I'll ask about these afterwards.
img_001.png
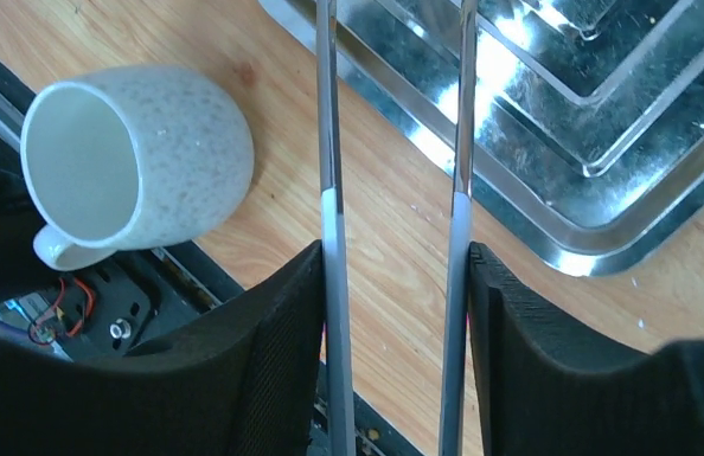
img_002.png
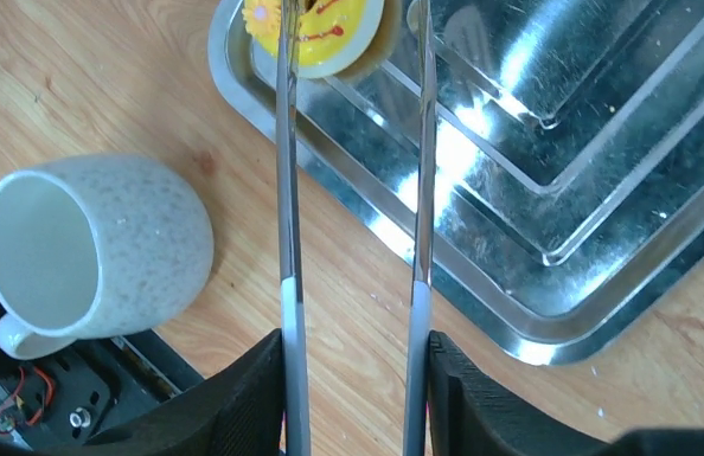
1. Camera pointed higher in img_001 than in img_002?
No.
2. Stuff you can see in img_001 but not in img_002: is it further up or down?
Down.
